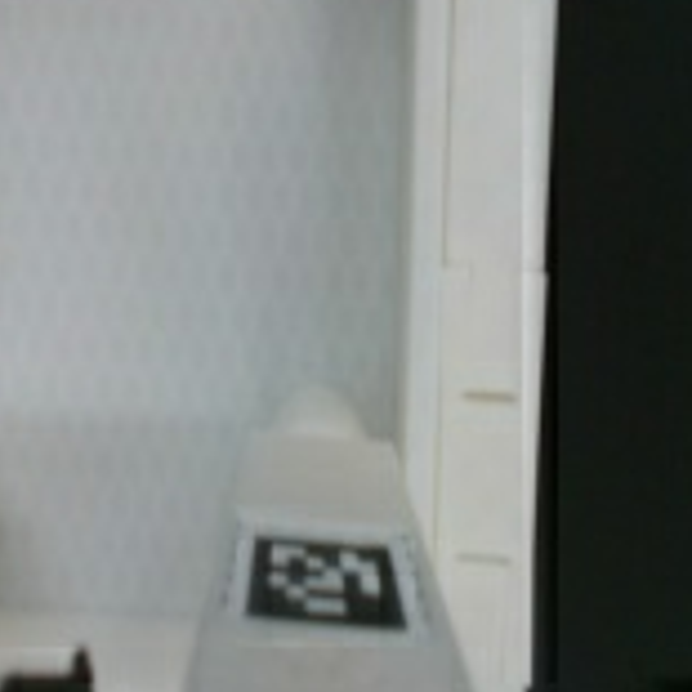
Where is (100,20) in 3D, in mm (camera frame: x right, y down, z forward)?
(-59, -44, 168)

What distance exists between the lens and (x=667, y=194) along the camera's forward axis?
17.5 centimetres

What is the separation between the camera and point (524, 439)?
151 mm

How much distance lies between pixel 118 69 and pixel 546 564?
0.417ft

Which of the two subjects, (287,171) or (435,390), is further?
(287,171)

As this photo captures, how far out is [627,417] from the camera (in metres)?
0.179

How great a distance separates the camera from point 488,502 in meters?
0.153

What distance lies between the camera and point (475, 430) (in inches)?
5.96

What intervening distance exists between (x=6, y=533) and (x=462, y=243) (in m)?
0.120

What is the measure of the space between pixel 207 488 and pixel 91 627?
0.034 meters

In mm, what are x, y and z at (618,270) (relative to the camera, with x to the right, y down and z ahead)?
(66, -10, 176)

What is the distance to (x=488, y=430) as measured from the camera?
0.497 ft

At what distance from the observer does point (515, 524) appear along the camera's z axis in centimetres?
15.3

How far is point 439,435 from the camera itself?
0.497 feet

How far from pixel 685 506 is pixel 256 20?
126 mm

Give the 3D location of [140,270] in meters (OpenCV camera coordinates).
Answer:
(-0.051, -0.011, 0.172)

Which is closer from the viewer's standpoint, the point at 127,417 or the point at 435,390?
the point at 435,390

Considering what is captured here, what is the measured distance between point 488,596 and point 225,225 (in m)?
0.079

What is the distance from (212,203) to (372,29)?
0.045 meters

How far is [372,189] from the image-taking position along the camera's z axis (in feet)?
0.564
